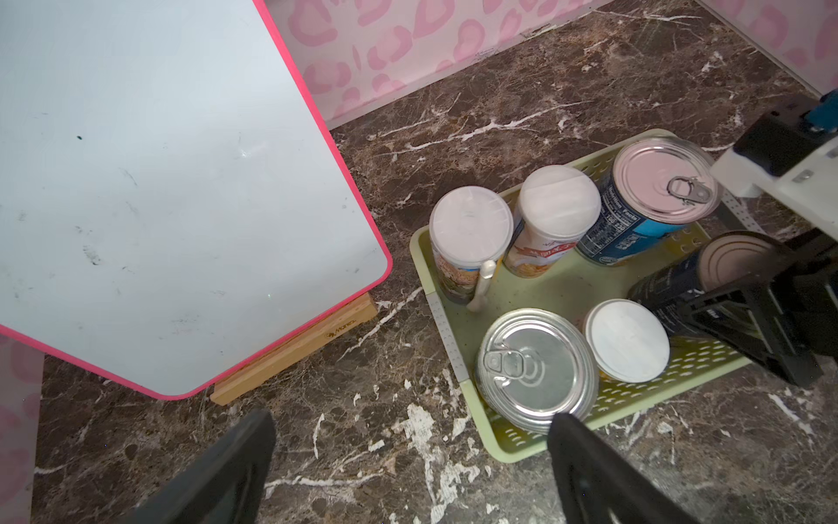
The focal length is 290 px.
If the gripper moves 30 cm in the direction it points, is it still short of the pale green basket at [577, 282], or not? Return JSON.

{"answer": false}

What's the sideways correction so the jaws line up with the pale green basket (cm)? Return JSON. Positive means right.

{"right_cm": 19.9}

